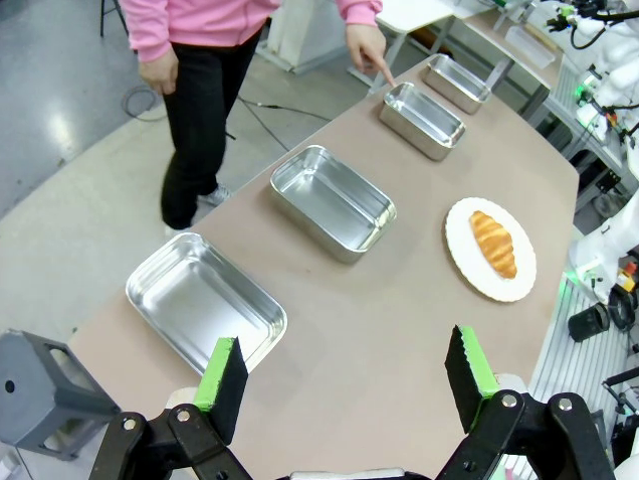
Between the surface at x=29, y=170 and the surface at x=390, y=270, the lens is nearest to the surface at x=390, y=270.
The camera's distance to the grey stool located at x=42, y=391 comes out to 66.7 cm.
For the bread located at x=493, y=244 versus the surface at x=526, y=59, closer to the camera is the bread located at x=493, y=244.
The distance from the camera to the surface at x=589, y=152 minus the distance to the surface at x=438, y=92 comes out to 71.8 cm.
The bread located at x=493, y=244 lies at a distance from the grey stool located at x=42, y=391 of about 108.8 cm.
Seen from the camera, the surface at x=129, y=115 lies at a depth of 167.8 cm.
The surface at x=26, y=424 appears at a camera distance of 61.2 cm.
